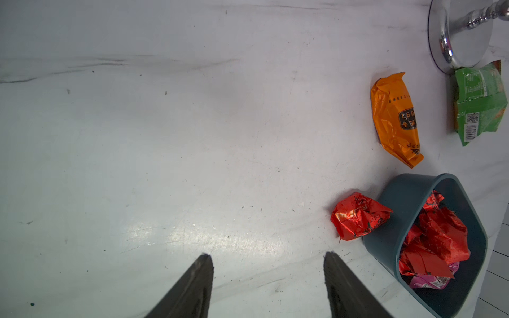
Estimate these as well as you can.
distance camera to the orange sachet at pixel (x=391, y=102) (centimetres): 25
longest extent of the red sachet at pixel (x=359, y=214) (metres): 0.07
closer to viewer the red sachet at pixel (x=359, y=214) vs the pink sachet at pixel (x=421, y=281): red sachet
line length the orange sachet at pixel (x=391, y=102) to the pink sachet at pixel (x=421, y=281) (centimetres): 30
